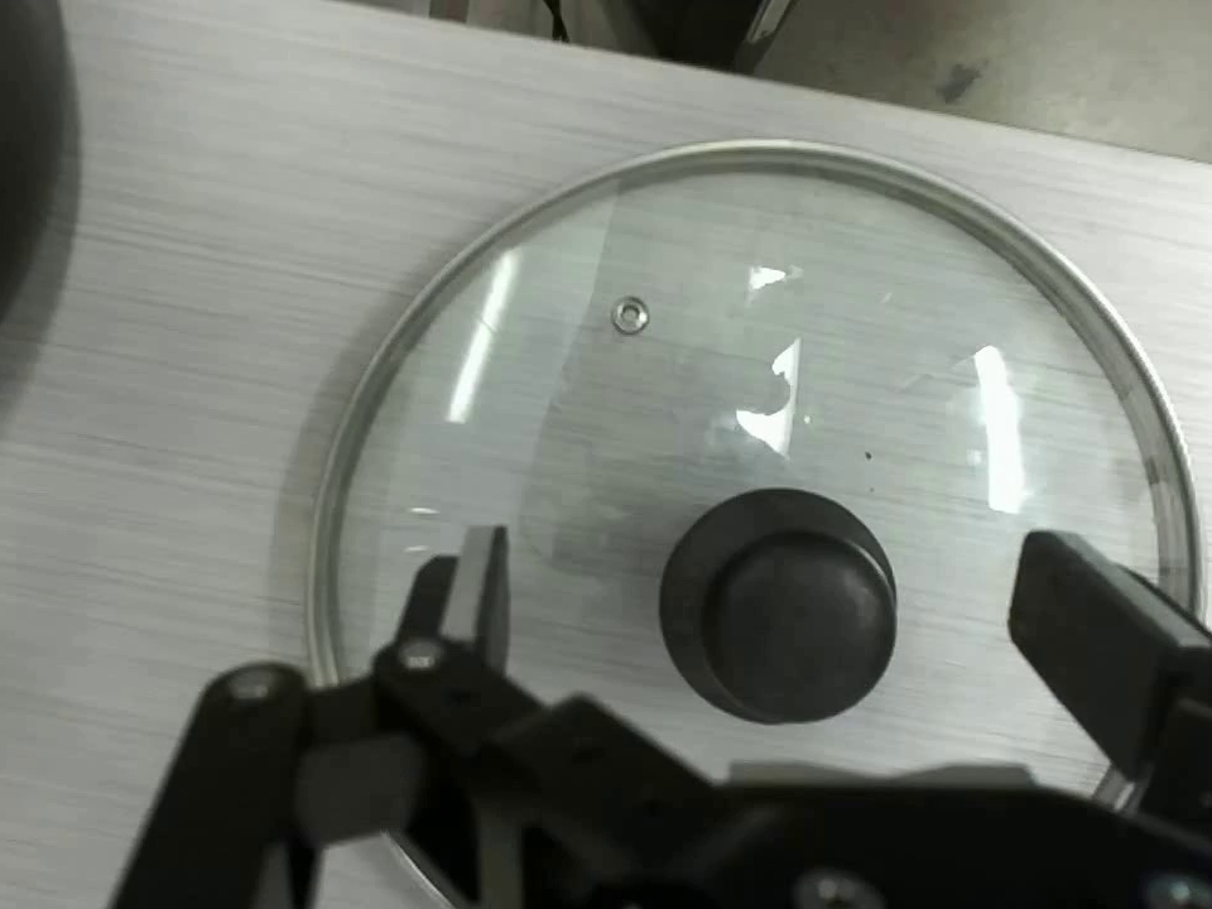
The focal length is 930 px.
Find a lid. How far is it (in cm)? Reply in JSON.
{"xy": [764, 376], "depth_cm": 27.7}
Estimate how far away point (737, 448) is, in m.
0.28
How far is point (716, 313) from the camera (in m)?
0.28
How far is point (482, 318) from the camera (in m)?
0.28
